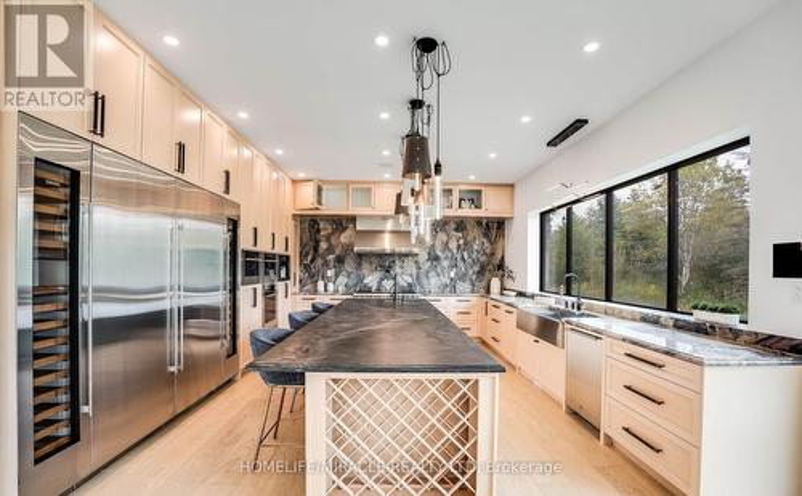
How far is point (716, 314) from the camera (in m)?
2.349
